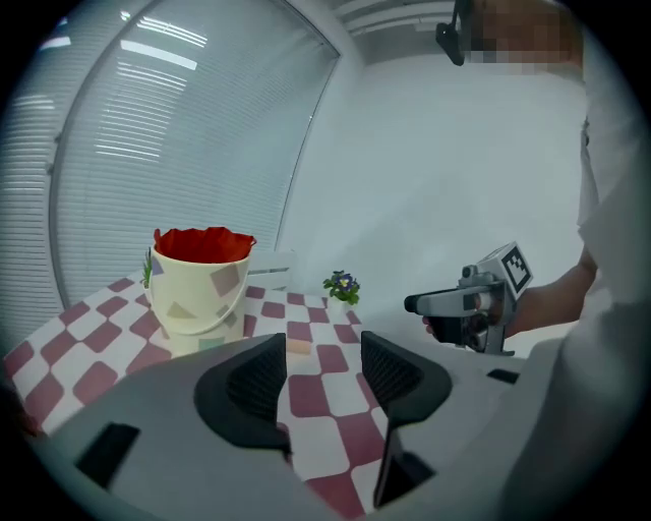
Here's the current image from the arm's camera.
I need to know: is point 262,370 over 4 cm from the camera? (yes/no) yes
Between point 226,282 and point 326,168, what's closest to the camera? It looks like point 226,282 is nearer.
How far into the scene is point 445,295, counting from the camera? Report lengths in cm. Roughly 15.9 cm.
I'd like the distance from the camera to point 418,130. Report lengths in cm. It's 64.1 cm away.
